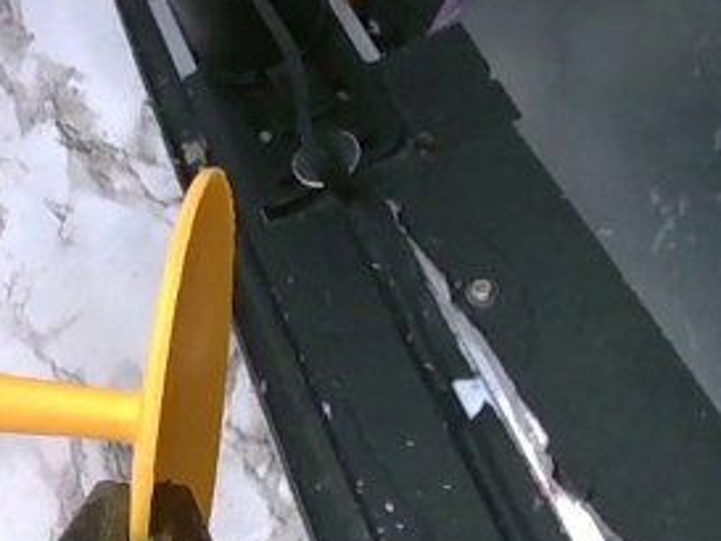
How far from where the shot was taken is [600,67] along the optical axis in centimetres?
46.0

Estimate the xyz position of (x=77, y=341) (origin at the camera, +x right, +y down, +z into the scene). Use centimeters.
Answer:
(-12.6, 3.2, 45.2)

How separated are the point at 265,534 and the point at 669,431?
0.479ft

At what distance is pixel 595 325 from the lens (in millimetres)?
395

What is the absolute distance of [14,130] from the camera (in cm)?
53.9

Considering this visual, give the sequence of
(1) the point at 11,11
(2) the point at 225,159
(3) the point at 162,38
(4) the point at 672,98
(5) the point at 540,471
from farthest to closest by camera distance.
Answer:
1. (1) the point at 11,11
2. (3) the point at 162,38
3. (2) the point at 225,159
4. (4) the point at 672,98
5. (5) the point at 540,471

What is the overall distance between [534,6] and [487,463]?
0.217m

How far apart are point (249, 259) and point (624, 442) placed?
174mm

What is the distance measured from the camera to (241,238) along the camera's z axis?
0.460 m

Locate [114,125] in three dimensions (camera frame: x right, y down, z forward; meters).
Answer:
(-0.124, -0.073, 0.521)

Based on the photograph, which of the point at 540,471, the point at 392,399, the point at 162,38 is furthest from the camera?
the point at 162,38

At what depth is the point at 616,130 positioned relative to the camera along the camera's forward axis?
441mm

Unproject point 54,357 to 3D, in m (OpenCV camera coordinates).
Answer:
(-0.137, 0.039, 0.450)

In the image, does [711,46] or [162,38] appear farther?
[162,38]

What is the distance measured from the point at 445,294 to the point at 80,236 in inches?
7.14

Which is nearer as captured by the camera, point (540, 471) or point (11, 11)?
point (540, 471)

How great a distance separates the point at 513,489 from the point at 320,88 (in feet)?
0.684

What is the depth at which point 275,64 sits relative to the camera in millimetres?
485

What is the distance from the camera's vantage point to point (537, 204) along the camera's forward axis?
1.411ft

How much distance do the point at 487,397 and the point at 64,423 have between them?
0.259 meters

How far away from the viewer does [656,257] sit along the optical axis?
1.330 ft

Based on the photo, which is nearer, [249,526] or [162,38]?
[249,526]

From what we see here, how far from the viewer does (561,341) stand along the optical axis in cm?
39.4
